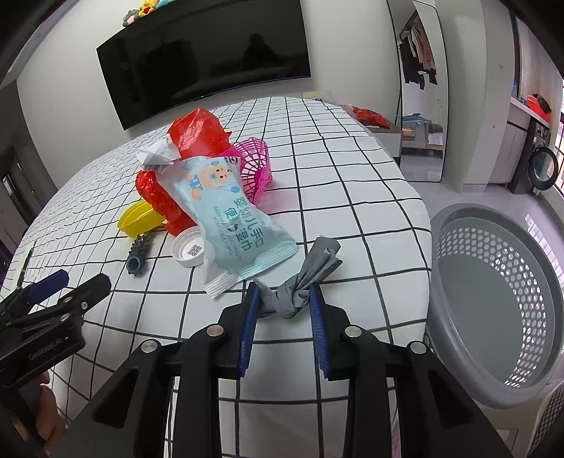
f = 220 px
Operator: How do the grey basket located at (458, 226) and the surface at (187, 256) compare, which is closer to the camera?
Robot: the surface at (187, 256)
Operator: Depth to the surface at (410, 171), please.
Robot: 53 inches
Operator: Estimate the camera's range to the tabletop located at (353, 183).
Robot: 9 inches
